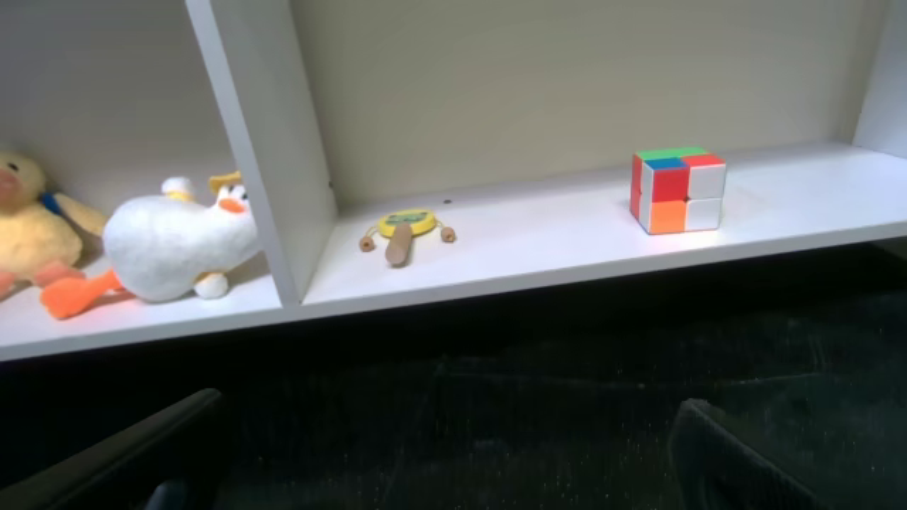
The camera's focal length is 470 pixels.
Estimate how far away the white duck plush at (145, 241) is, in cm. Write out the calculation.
Physical size ≈ 7.1 cm
Endpoints: (140, 197), (154, 301)
Size in pixels = √((154 − 140)² + (301 − 197)²) = 105 px
Distance = focal length × physical size / size in pixels = 470 × 7.1 / 105 = 31.8 cm
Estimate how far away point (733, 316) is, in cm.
39.0
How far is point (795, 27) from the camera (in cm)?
41.0
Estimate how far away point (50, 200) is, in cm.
36.9
